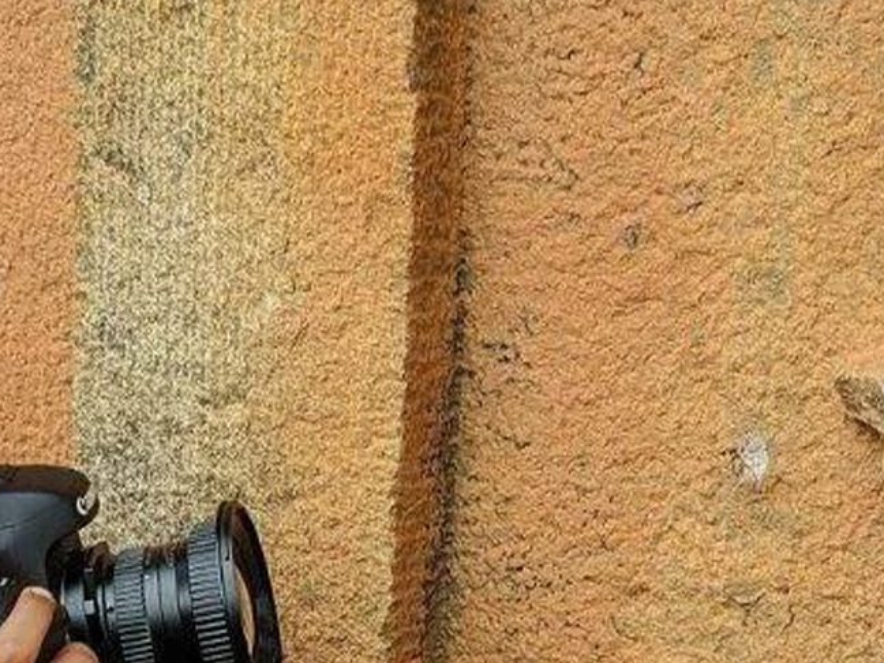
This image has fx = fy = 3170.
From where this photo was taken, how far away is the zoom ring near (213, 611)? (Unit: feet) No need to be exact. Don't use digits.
four feet

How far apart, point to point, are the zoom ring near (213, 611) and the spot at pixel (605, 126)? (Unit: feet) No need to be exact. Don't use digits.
one foot

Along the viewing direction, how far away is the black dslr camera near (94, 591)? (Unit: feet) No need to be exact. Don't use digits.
four feet

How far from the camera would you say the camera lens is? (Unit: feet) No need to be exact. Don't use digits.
four feet

